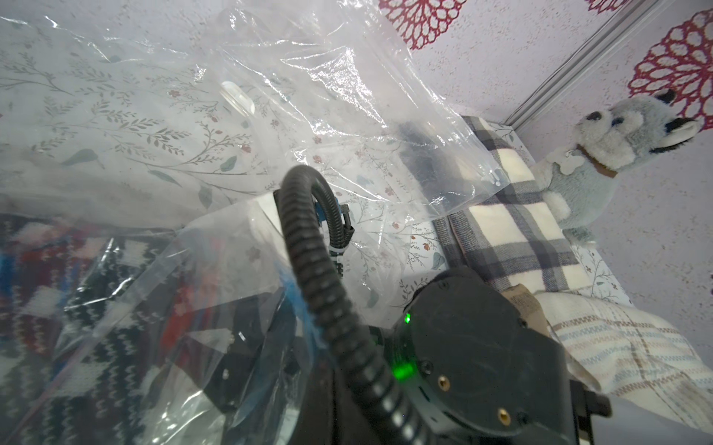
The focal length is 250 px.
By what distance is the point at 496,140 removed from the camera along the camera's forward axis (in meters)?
0.50

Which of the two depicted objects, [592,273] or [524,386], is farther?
[592,273]

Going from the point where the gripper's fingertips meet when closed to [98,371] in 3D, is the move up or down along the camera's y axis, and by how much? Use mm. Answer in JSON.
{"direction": "down", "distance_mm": 36}

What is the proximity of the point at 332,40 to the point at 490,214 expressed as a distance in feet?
1.13

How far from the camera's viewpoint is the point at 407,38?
481 millimetres

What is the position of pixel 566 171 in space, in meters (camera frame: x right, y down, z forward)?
(0.411, -0.083, 0.456)

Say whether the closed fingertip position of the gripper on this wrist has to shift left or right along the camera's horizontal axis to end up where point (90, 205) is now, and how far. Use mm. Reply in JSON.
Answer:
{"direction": "left", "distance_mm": 250}

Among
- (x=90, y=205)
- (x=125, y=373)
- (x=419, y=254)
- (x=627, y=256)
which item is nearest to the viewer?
(x=125, y=373)

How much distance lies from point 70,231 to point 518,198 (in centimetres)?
60.9

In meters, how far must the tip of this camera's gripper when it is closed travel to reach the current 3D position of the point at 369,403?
0.04

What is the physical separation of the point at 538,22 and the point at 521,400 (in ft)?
2.31

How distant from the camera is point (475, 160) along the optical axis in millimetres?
306

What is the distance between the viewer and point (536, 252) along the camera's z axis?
1.310 ft

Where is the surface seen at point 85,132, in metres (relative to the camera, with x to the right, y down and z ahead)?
(-0.290, -0.092, 0.280)

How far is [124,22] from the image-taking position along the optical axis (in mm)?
361

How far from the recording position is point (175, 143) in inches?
12.22

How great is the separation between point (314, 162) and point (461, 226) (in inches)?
9.72

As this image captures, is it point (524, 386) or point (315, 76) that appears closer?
point (524, 386)

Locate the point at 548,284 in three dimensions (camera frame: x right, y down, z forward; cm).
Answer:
(31.8, 9.4, 38.5)

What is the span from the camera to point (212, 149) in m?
0.32

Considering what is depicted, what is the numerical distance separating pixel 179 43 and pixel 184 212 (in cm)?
29.9

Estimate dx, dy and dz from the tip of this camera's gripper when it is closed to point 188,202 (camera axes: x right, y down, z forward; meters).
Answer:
(-0.173, -0.069, 0.184)

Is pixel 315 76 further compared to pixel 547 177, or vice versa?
pixel 547 177

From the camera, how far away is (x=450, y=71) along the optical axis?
1.844 ft

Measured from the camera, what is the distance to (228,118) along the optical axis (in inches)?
14.13

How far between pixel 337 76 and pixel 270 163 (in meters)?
0.14

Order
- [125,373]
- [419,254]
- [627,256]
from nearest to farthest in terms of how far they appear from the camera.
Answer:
[125,373], [419,254], [627,256]
